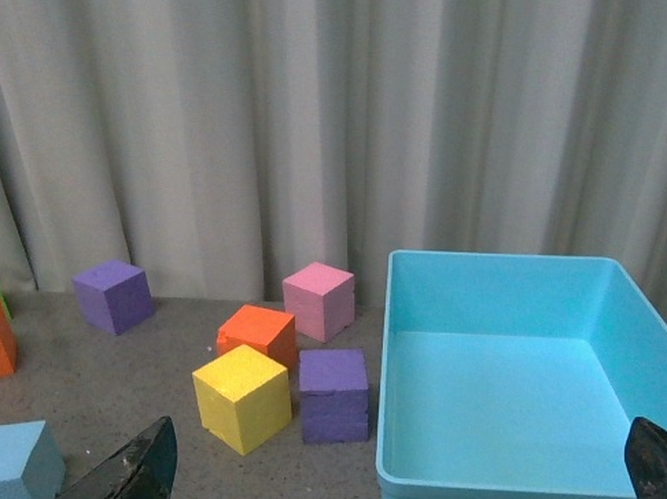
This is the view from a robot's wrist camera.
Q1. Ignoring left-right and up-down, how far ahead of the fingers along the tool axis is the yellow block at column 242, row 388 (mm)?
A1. 283 mm

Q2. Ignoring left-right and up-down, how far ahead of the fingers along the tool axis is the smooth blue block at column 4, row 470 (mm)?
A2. 195 mm

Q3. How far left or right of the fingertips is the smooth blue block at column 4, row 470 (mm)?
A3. Left by 248 mm

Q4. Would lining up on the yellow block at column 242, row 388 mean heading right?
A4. No

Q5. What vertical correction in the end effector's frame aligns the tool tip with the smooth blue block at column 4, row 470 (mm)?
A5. Down by 219 mm

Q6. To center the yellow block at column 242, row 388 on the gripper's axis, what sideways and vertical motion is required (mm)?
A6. Left by 94 mm / down by 213 mm

